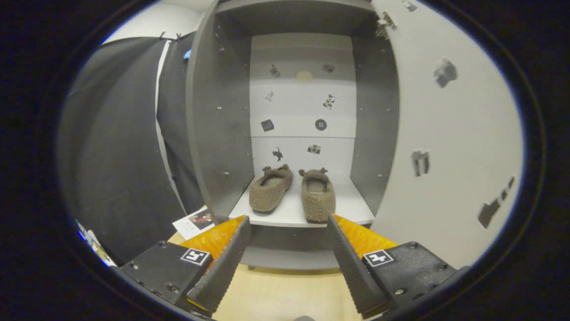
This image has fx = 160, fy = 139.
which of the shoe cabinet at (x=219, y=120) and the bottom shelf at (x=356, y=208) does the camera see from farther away The bottom shelf is more distant.
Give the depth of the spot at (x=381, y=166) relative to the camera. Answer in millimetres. Its depth is about 299 millimetres.
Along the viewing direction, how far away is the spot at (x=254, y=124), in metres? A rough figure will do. I'd estimate 0.50 metres.
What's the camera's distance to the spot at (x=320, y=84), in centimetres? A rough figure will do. The depth is 43 centimetres.
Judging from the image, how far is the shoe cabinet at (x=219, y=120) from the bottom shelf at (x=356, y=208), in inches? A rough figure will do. About 16 inches apart.
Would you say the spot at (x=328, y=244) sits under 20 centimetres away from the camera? nope
